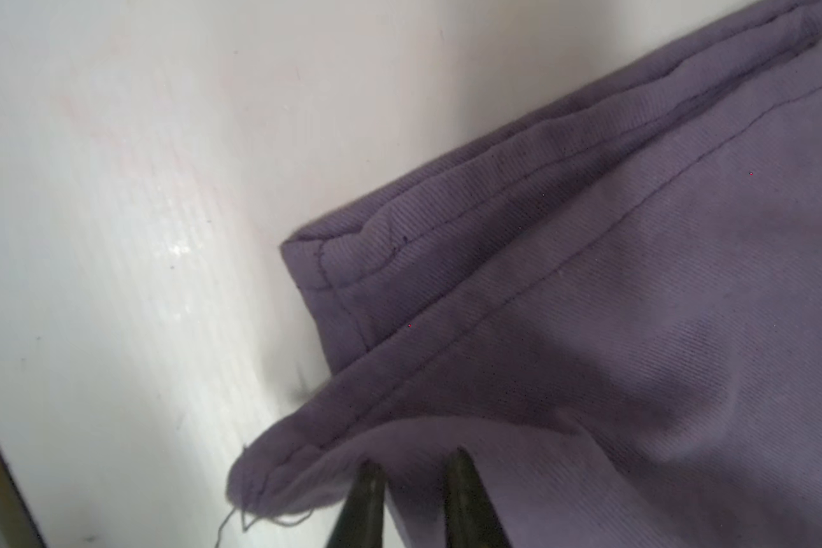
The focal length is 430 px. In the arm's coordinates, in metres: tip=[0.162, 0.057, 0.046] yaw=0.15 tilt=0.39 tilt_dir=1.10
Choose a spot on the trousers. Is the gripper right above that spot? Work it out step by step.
Trousers: pixel (698, 282)
Going straight down, the gripper lands at: (414, 468)
Offset right in the picture ≈ 0.098 m
Offset up in the picture ≈ 0.027 m
Picture right, in the arm's axes = (cos(yaw), sin(yaw)) = (cos(0.15), sin(0.15)) = (0.989, 0.149)
Picture up, in the arm's axes = (-sin(yaw), cos(yaw)) = (-0.149, 0.989)
Move = offset right × picture right + offset up × picture up = 0.098 × (0.989, 0.149) + 0.027 × (-0.149, 0.989) = (0.093, 0.041) m
Target = tip + move = (0.162, 0.057) + (0.093, 0.041) = (0.255, 0.098) m
Distance to move = √(0.093² + 0.041²) = 0.102 m
Lined up (within 0.02 m)? 0.102 ≥ 0.02, so no
